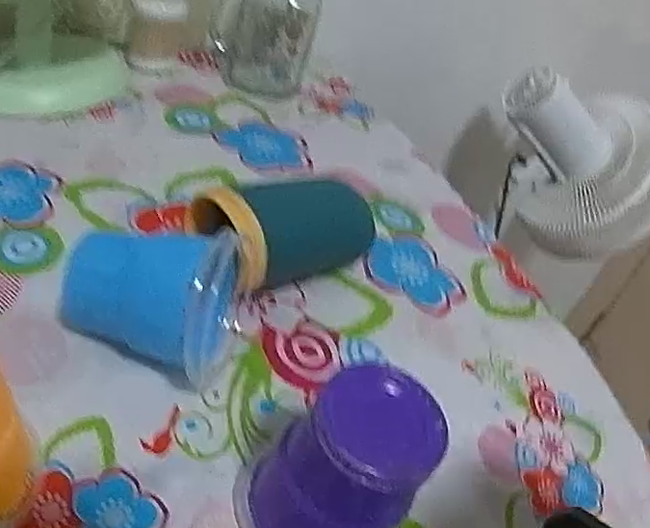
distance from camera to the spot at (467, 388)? Approx. 35 centimeters
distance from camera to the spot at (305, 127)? Approx. 56 centimeters
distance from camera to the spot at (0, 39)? Approx. 54 centimeters
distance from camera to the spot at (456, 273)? Approx. 45 centimeters
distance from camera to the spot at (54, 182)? Approx. 39 centimeters
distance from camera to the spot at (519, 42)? Approx. 86 centimeters
